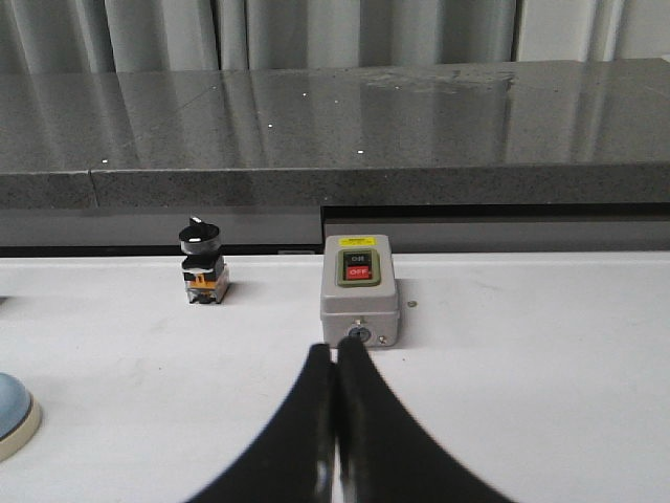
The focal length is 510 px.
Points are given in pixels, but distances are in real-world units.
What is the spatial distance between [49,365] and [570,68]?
91.4 cm

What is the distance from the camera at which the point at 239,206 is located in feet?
1.674

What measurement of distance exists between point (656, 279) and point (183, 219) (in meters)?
0.454

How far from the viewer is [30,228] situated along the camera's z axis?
0.550 metres

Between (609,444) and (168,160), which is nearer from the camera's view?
(609,444)

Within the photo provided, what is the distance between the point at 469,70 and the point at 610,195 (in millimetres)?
521

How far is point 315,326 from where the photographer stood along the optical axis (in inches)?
16.80

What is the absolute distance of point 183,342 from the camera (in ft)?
1.358

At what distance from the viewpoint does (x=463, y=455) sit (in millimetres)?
308

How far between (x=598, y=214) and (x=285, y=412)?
0.499 m

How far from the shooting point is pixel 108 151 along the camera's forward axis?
1.823 ft

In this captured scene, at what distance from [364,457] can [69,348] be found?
1.333 feet

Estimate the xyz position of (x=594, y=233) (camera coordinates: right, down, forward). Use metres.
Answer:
(0.258, -0.006, 0.512)

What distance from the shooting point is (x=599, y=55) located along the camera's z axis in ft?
3.302

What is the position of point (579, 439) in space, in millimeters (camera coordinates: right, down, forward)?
(150, 121, 315)

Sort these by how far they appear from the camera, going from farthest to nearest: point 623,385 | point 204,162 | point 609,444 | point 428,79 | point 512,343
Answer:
point 428,79 → point 204,162 → point 512,343 → point 623,385 → point 609,444

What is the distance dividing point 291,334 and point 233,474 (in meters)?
0.355

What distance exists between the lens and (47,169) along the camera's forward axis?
1.679 ft

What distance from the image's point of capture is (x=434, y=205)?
0.512 m

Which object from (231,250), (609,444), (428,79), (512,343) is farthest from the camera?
(428,79)

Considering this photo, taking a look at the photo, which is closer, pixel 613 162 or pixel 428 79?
pixel 613 162

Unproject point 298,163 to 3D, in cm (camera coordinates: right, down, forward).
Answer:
(-3.2, -7.3, 50.1)

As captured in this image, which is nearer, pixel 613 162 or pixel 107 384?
pixel 107 384
